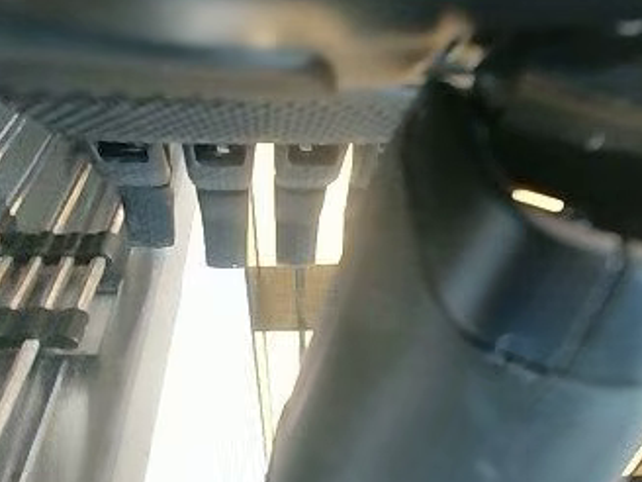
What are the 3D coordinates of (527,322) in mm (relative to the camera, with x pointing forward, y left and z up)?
(49, -17, -7)

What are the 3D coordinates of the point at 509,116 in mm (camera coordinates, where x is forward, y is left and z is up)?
(56, -17, 11)

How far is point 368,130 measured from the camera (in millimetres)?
85

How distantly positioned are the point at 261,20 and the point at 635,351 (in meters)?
0.04

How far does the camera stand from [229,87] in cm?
6.5

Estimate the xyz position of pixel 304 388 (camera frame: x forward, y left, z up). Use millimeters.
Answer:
(68, 2, -17)

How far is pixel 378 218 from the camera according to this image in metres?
0.06

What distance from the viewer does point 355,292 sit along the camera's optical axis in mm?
59

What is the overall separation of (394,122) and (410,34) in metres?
0.03

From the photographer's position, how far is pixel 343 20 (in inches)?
2.13

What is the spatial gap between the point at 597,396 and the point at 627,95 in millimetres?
27

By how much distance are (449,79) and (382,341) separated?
26 mm

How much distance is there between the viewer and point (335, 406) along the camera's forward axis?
6.1cm

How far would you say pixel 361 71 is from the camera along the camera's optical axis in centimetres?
6.2

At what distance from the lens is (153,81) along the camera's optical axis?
0.211 ft

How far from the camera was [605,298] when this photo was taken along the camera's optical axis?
0.157 ft

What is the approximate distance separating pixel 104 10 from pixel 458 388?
4.6 cm
